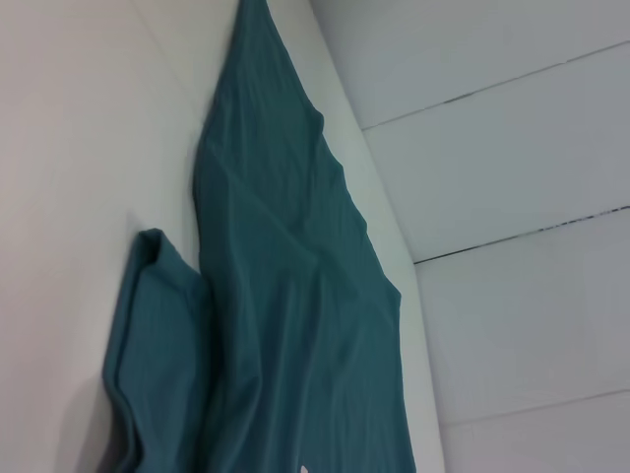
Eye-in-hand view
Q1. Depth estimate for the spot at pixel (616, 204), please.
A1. 118 cm

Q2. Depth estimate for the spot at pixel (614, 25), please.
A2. 94 cm

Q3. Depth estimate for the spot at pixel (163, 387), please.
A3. 27 cm

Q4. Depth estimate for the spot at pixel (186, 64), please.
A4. 41 cm

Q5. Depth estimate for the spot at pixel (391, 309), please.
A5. 85 cm

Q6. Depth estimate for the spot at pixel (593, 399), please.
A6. 98 cm

